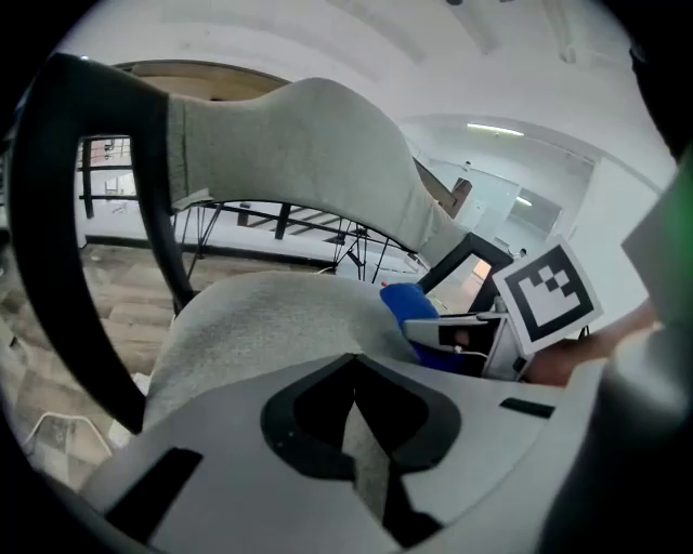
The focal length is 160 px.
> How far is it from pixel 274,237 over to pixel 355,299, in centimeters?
Approximately 98.9 centimeters.
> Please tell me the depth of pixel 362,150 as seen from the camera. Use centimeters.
Approximately 28.7 centimeters.
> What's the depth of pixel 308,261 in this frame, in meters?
Approximately 1.091 meters.
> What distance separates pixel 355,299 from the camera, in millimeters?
Approximately 268 millimeters.
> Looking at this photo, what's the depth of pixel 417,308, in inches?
Approximately 7.8 inches.
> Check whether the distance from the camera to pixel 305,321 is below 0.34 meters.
Yes.
